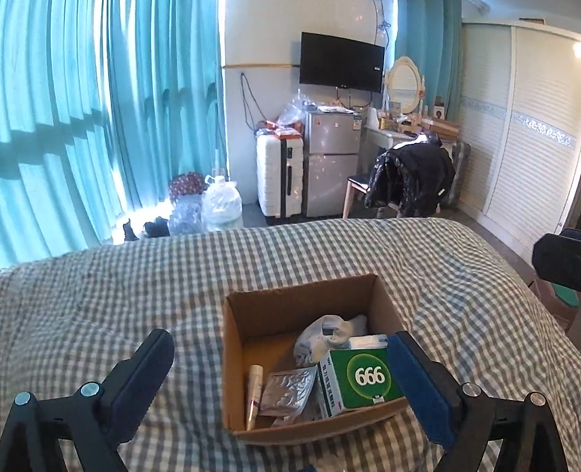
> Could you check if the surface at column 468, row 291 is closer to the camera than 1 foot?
Nope.
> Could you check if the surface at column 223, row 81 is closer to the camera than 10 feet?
Yep.
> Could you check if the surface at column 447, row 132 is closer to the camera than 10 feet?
Yep.
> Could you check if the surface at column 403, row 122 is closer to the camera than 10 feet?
Yep.
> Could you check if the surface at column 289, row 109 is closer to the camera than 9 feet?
Yep.
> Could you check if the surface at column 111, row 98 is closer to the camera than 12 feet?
Yep.
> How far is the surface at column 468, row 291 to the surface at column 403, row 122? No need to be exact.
6 feet or so.
